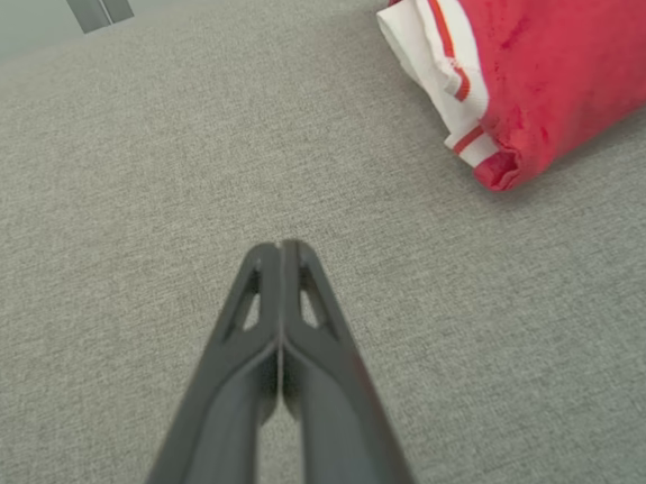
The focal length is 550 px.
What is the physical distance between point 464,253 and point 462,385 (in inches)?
1.89

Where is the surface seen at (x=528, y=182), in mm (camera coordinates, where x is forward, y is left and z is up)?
(215, -76, 23)

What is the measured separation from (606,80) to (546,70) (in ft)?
0.07

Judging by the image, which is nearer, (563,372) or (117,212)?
(563,372)

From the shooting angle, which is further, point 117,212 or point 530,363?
point 117,212

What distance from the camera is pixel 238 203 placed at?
0.23m

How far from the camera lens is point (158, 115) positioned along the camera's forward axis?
0.914 ft

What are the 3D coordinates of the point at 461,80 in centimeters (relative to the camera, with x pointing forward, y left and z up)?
(18.6, -4.5, 5.4)

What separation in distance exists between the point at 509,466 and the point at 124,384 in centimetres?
12.0

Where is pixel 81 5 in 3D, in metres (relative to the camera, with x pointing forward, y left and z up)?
(0.639, 0.298, 0.294)

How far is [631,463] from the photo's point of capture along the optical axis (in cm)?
15.8

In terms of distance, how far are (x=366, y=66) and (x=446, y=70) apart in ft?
0.31

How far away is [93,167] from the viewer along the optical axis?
10.12 inches

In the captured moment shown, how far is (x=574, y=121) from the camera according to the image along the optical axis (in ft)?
0.66

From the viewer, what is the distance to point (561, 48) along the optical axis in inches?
7.91

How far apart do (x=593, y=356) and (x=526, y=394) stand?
2.4cm

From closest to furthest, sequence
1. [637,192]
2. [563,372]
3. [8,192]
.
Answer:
1. [563,372]
2. [637,192]
3. [8,192]

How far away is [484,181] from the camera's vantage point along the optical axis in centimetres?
20.7

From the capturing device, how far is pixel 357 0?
13.06 inches

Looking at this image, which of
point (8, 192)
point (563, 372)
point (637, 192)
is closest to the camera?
point (563, 372)

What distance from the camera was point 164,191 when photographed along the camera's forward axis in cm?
23.8

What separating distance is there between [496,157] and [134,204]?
5.84 inches

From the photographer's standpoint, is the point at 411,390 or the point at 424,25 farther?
the point at 424,25
